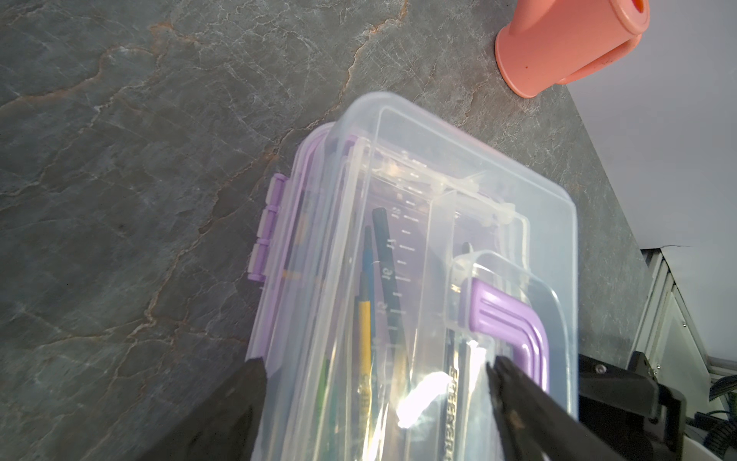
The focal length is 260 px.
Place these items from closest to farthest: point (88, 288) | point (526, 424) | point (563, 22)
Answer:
point (526, 424) → point (88, 288) → point (563, 22)

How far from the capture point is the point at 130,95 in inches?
6.38

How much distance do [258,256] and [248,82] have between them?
123mm

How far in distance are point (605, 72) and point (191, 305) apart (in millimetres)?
577

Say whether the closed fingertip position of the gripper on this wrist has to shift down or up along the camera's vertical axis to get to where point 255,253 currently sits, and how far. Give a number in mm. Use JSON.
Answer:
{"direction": "up", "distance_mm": 33}

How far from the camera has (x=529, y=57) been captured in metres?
0.308

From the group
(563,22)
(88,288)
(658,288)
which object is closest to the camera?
(88,288)

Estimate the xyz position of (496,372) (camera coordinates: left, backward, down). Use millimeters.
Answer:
(-44, -91, 48)

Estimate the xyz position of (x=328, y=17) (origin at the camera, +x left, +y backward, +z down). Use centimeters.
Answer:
(3.8, -23.2, -17.6)

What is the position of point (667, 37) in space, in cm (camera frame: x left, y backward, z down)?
(-39.2, -33.9, -23.5)

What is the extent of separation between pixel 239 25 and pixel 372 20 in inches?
4.91

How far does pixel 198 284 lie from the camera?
0.544 feet

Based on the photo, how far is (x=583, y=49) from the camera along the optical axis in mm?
281

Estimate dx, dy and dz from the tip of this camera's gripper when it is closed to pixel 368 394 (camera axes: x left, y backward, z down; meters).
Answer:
(0.002, -0.051, 0.038)

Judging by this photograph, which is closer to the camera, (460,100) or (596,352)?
(460,100)

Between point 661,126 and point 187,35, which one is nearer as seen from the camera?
point 187,35

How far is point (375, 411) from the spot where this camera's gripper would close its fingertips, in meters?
0.070

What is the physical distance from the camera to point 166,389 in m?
0.152

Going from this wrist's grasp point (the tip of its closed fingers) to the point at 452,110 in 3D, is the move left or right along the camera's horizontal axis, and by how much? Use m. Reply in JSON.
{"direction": "right", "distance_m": 0.091}

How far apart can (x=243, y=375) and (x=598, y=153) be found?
1.896ft

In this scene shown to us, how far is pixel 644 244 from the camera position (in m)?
0.495

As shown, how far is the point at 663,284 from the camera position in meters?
0.488

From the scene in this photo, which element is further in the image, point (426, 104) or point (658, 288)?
point (658, 288)

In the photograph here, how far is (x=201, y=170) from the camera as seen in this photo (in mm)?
174

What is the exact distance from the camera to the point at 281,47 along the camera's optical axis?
0.687 feet

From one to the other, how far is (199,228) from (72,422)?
110mm
